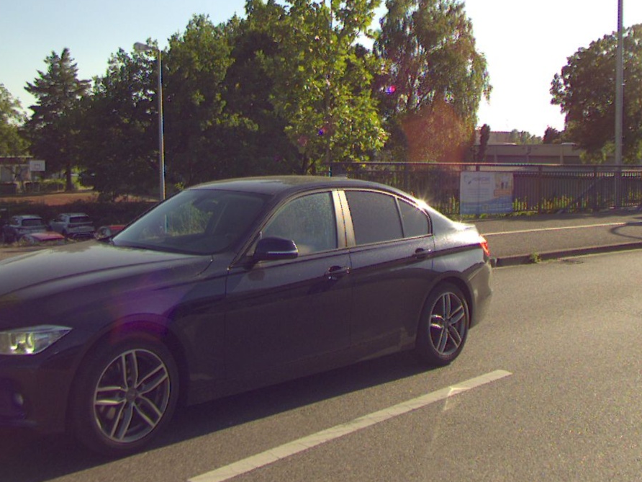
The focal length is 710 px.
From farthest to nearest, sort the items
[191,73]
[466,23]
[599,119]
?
[599,119]
[466,23]
[191,73]

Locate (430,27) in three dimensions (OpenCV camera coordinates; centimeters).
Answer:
(787, -1503, 5216)

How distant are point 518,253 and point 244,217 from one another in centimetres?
677

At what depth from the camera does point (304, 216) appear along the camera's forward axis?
17.4ft

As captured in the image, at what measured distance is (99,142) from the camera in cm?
4595

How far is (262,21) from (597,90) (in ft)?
188

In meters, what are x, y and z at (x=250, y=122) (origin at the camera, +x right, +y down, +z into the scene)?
(-4.09, -6.62, 40.81)

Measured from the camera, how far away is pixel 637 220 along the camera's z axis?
1745 centimetres

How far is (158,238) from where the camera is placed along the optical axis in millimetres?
4937

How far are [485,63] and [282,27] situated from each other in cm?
4180

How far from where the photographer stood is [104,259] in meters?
4.31

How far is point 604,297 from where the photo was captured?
28.5 feet

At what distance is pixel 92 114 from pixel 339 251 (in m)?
39.6

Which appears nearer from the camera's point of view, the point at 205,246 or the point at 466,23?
the point at 205,246

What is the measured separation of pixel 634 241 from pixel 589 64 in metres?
57.8

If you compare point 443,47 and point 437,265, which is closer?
point 437,265

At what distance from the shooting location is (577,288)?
9195mm

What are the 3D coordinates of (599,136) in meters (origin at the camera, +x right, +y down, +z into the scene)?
(24.87, -9.22, 67.12)

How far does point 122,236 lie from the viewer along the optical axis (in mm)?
5116

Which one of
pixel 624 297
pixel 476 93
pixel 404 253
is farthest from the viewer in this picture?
pixel 476 93

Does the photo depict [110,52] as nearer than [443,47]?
Yes

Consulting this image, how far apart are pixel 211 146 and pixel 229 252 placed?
40.4 m

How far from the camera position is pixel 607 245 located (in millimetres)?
13612
